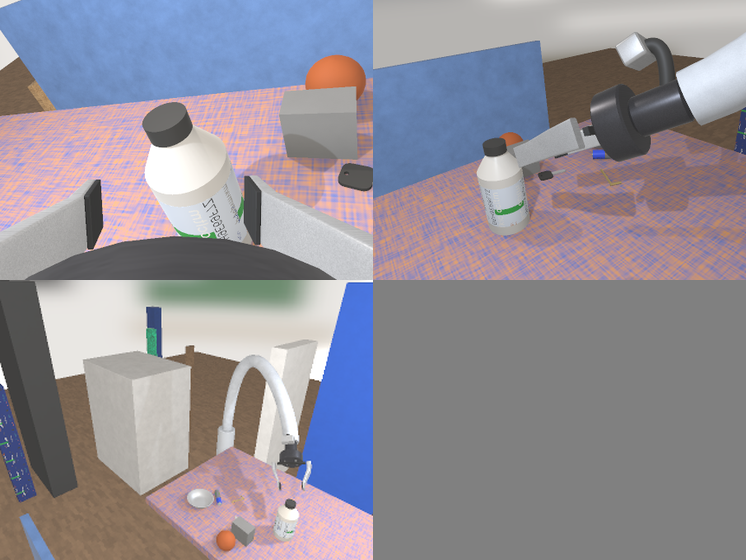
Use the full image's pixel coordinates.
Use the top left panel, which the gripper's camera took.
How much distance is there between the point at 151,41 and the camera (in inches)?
32.75

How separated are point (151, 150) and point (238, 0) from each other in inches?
23.48

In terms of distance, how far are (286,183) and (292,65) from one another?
1.794 ft

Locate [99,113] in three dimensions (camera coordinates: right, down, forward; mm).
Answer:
(-149, -44, 516)

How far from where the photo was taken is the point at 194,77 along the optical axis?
2.862 feet

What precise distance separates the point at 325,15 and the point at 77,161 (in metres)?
0.584

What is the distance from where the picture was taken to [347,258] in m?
0.088

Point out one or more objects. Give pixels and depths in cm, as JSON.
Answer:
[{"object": "key", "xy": [367, 179], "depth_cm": 26.2}, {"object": "block", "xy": [320, 123], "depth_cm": 26.9}, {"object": "bottle", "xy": [193, 177], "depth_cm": 19.4}, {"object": "ball", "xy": [336, 74], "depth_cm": 30.2}]

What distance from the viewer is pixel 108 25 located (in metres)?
0.838

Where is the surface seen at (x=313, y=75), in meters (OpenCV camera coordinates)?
(0.130, -0.067, 0.317)

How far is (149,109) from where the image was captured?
1.550ft

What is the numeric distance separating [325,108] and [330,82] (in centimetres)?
5.5

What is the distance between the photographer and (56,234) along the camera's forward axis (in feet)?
0.347

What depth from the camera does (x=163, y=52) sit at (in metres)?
0.844

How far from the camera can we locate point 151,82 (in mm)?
934
